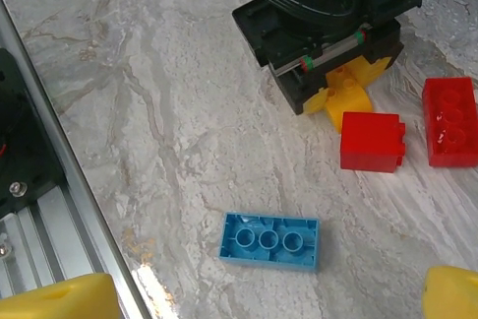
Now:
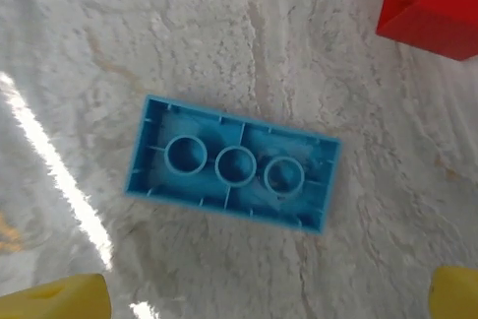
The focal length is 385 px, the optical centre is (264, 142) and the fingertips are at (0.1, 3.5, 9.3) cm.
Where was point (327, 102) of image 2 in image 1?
[320, 208]
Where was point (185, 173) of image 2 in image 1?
[245, 245]
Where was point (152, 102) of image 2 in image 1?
[228, 215]
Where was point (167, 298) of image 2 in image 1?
out of view
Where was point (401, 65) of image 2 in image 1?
[359, 181]
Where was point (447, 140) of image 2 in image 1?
[395, 217]
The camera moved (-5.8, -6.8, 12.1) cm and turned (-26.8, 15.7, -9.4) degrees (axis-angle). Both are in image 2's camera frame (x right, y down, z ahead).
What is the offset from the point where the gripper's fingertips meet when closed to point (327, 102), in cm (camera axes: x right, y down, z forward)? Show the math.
In image 1: (320, 208)
Lens distortion: small
Without the rotation = (320, 208) rotated by (26.8, -15.7, 9.4) degrees = (216, 23)
Shift in x = 216 - 327 = -111 px
Pixels from centre = 216 - 264 = -48 px
Depth = (focal length · move right - pixels from centre · move ahead) / shift = (385 · (-5.8) - (-48) · 12.1) / (-111) = (-2233 - (-580.8)) / (-111) = -1652.2 / (-111) = 14.9 cm
Right of the camera = (x - centre x) · depth / focal length = (327 - 264) · 14.9 / 385 = 2.4 cm
Down from the camera = (y - centre y) · depth / focal length = (102 - 142) · 14.9 / 385 = -1.5 cm
Offset = (right, down, depth) - fingertips = (2.4, -1.5, 14.9) - (0.1, 3.5, 9.3) = (2.3, -5.0, 5.6) cm
Between the fingers? no
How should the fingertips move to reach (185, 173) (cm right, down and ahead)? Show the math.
In image 1: (245, 245)
Lens distortion: small
Without the rotation = (245, 245) rotated by (26.8, -15.7, 9.4) degrees = (132, 48)
Shift in y = 48 - 173 = -125 px
Pixels from centre = 48 - 142 = -94 px
Depth = (focal length · move down - pixels from centre · move ahead) / shift = (385 · (-6.8) - (-94) · 12.1) / (-125) = (-2618 - (-1137.4)) / (-125) = -1480.6 / (-125) = 11.8 cm
Right of the camera = (x - centre x) · depth / focal length = (185 - 264) · 11.8 / 385 = -2.4 cm
Down from the camera = (y - centre y) · depth / focal length = (173 - 142) · 11.8 / 385 = 1.0 cm
Offset = (right, down, depth) - fingertips = (-2.4, 1.0, 11.8) - (0.1, 3.5, 9.3) = (-2.5, -2.5, 2.5) cm
Between the fingers? no
